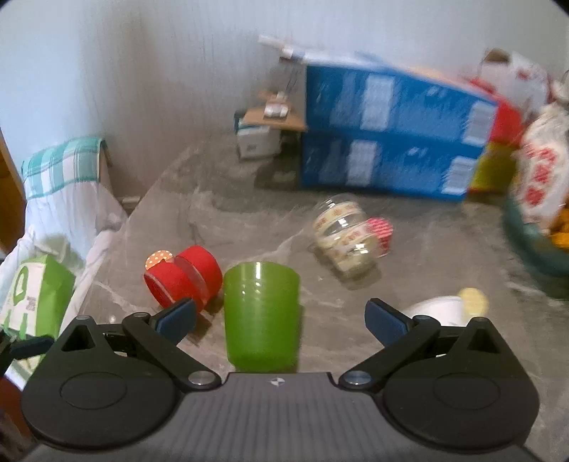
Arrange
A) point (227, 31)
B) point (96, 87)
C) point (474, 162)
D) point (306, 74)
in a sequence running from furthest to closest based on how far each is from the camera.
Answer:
point (96, 87) > point (227, 31) > point (474, 162) > point (306, 74)

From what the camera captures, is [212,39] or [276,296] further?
[212,39]

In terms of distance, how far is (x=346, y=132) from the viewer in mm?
341

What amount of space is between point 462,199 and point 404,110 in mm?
206

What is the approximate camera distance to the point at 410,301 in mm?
262

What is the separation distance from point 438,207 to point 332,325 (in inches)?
11.16

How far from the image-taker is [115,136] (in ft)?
1.98

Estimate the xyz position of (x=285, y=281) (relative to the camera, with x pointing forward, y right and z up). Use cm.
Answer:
(21.8, 0.4, -3.6)

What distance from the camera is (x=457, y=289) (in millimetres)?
266

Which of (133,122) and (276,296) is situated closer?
(276,296)

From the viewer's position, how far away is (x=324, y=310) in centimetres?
26.2

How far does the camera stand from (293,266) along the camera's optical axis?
0.31 meters

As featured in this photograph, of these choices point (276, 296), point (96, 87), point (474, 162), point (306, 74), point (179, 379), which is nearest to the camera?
point (179, 379)

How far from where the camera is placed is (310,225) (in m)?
0.36

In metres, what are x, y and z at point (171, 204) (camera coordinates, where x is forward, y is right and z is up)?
(0.405, -0.180, 0.055)

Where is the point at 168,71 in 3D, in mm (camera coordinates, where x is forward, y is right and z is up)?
(493, -264, 389)

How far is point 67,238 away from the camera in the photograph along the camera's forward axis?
2.146 ft

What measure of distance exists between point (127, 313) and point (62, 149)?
0.67 meters

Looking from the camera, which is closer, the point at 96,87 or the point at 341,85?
the point at 341,85

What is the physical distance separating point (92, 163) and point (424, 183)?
765mm

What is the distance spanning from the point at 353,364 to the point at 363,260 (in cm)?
10.8

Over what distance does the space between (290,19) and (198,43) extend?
0.674 feet

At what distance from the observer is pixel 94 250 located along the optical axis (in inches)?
23.10
